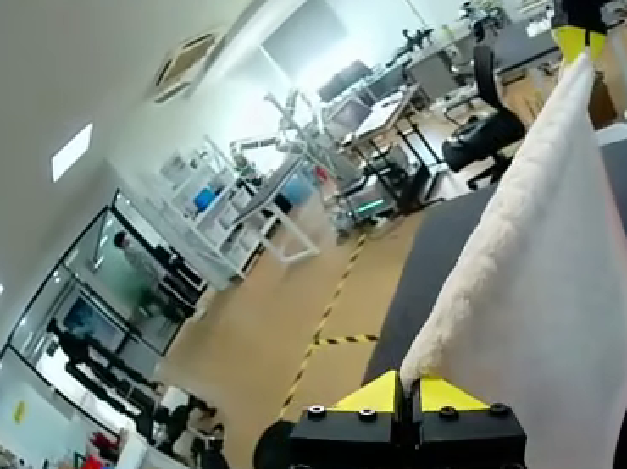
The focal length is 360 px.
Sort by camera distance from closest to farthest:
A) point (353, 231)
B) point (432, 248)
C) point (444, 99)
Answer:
point (432, 248), point (353, 231), point (444, 99)

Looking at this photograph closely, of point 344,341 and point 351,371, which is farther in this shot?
point 344,341

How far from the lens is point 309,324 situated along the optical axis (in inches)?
104.34

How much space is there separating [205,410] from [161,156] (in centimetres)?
327.3

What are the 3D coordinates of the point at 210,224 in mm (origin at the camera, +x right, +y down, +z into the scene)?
(-1380, -134, 4664)

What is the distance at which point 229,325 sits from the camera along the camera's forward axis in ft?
12.629

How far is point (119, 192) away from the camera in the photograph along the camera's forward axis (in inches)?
181.16

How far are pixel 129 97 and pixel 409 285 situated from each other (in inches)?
146.71

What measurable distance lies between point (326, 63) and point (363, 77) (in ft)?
2.266

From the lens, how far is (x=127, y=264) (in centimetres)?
505.7

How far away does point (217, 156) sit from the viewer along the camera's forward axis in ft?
16.080

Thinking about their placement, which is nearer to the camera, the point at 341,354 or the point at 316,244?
the point at 341,354

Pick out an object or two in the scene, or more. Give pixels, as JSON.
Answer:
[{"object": "towel", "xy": [549, 276]}]

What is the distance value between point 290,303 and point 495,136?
7.105ft

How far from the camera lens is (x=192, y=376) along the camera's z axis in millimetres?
3691

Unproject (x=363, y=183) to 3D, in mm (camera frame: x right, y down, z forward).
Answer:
(410, -423, 2950)

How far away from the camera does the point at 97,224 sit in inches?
191.71

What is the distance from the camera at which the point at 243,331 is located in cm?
348.4
